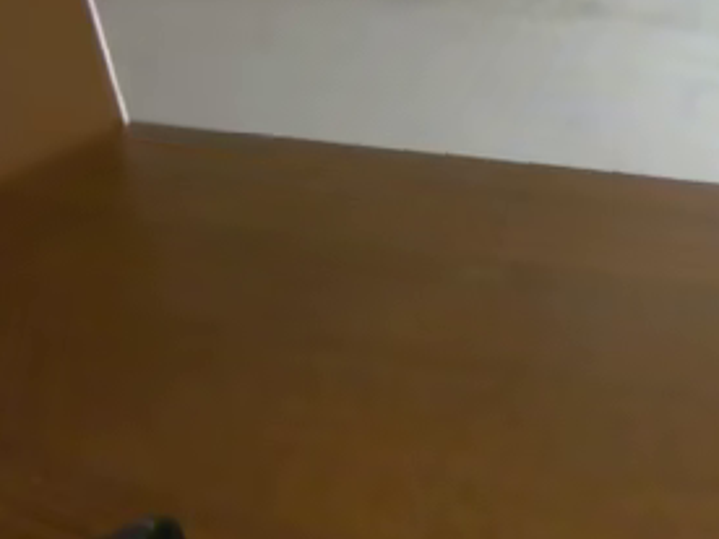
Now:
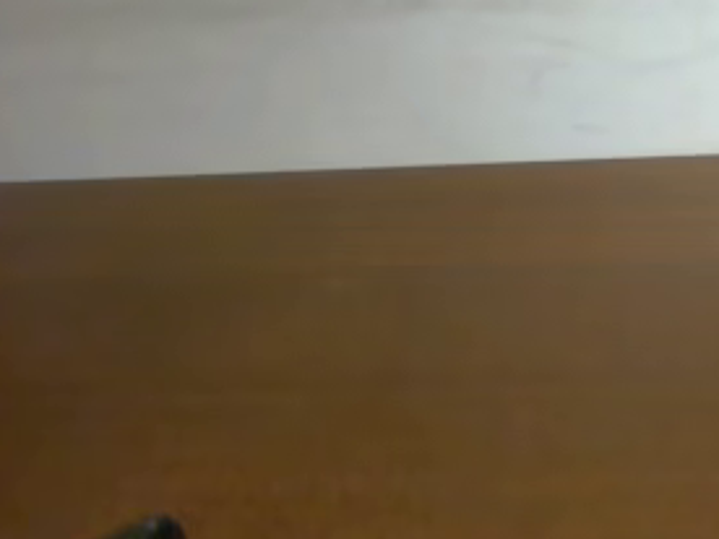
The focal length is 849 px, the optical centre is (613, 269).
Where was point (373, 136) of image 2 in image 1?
[524, 132]
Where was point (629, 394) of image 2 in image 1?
out of view
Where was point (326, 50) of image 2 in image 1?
[495, 44]
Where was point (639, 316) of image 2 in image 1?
out of view
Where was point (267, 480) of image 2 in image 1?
[394, 451]
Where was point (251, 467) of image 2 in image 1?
[380, 435]
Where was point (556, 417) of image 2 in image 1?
[678, 440]
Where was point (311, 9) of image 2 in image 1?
[487, 2]
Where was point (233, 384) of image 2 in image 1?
[370, 351]
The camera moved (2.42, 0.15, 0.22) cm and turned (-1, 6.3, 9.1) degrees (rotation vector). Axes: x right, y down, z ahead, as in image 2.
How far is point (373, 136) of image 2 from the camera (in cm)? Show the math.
In image 1: (524, 132)
Lens distortion: small
Corrected for the turn = (524, 132) rotated by (1, -6.3, -9.1) degrees = (406, 138)
Parallax in x = 406 − 373 = 33 px
Pixels from centre = 406 − 613 = -207 px
Depth = (focal length × move right − pixels from centre × move ahead) / parallax = (849 × 2.42 − (-207) × 0.22) / 33 = (2054.58 − (-45.54)) / 33 = 2100.12 / 33 = 63.6 cm
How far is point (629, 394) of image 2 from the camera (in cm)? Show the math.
In image 1: out of view, so can't triangulate
Depth ≈ 39.0 cm
